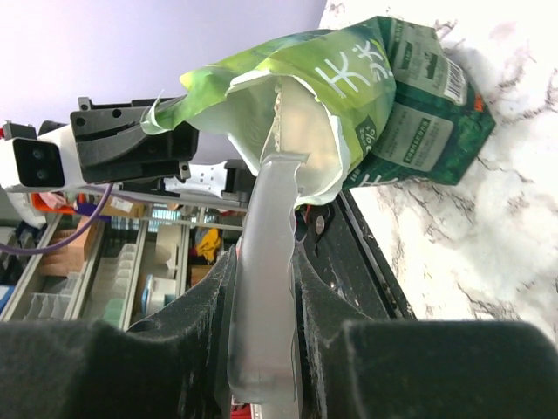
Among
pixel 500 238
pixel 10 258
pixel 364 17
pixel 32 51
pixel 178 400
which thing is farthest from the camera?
pixel 10 258

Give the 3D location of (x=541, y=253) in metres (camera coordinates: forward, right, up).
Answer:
(0.223, 0.172, -0.028)

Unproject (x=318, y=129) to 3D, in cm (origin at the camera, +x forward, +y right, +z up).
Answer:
(19.4, 2.1, 4.6)

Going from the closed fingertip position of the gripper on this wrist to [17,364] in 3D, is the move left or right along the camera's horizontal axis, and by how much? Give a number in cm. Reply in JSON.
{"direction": "left", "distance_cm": 1.8}

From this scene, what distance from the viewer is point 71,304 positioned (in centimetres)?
214.8

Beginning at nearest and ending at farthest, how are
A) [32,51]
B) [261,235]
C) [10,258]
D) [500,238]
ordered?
[261,235] → [500,238] → [32,51] → [10,258]

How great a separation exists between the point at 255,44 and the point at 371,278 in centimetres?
54.0

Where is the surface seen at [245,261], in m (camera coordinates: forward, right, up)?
(0.128, -0.013, -0.019)

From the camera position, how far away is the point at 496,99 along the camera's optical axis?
268 mm

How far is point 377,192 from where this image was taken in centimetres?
41.5

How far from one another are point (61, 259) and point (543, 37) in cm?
278.1

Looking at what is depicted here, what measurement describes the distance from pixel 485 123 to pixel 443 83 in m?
0.05

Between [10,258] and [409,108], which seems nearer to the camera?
[409,108]

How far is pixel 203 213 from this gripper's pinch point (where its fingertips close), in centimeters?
272.7

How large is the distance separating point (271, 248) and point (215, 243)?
8.799 ft

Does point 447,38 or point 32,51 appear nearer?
point 447,38

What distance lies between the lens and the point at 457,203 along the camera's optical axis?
29.5cm

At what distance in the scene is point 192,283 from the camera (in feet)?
8.47

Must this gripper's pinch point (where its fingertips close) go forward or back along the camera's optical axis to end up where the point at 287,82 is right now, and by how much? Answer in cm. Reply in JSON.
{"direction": "forward", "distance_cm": 5.1}

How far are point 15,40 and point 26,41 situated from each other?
18 mm

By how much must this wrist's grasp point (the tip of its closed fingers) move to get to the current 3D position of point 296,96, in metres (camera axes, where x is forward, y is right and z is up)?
(0.050, 0.015, 0.086)

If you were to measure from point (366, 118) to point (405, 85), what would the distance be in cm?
5.7

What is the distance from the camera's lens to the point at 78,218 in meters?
2.60

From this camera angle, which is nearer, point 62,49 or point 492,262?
point 492,262

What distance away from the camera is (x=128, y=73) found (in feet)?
2.29

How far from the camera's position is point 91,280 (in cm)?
243.4

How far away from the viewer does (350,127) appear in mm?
214
